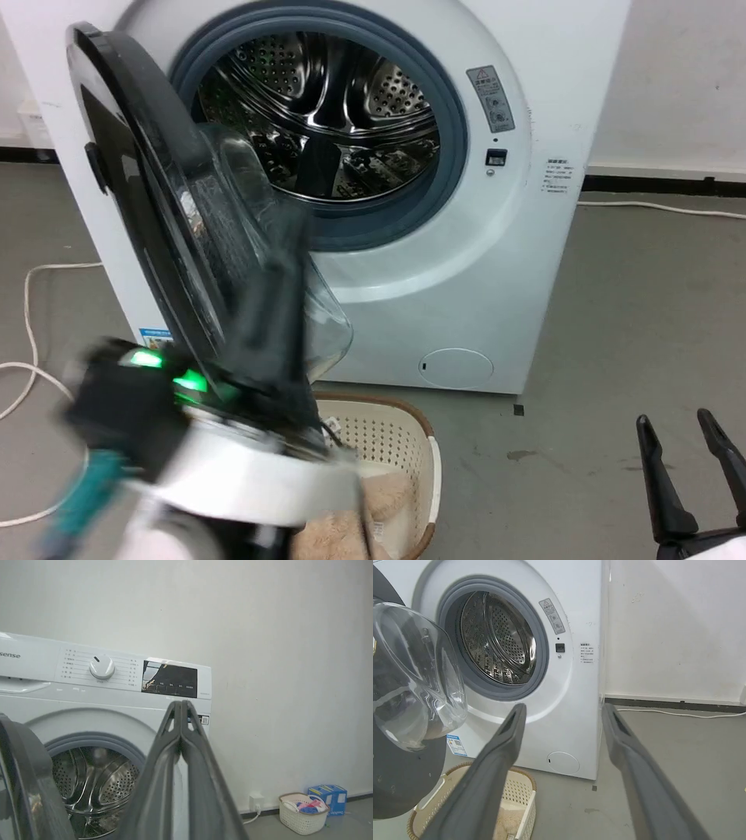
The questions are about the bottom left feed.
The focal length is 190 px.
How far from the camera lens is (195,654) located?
1093 mm

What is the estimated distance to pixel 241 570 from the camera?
3.712ft

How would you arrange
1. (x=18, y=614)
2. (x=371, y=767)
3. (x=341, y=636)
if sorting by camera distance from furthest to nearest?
(x=371, y=767) → (x=341, y=636) → (x=18, y=614)

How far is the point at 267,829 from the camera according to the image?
117.2cm

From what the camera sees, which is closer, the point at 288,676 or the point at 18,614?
the point at 18,614

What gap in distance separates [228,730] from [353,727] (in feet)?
3.56

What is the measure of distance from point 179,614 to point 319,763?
144.7 cm

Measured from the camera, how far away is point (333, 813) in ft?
4.41

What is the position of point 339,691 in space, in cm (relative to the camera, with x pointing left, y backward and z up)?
(-113.9, -138.8, 5.9)

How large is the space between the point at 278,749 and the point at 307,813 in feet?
1.30

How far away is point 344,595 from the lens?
134.2 centimetres

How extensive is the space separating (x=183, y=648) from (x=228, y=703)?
425 millimetres

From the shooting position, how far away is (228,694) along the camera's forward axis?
1.17 m

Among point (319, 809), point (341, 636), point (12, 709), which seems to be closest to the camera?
point (12, 709)

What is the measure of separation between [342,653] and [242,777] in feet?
3.82

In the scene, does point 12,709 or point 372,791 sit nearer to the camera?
point 12,709

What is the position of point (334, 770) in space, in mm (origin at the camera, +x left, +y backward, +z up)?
(-1139, -1445, -546)

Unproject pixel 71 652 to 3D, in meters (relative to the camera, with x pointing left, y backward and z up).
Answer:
(0.268, -0.435, 0.112)

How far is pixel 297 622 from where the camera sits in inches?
49.21

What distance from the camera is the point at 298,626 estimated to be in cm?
125.5

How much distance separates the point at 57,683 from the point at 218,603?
3.263 feet

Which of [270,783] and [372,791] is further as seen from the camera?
[372,791]

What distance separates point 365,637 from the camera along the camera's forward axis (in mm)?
1419
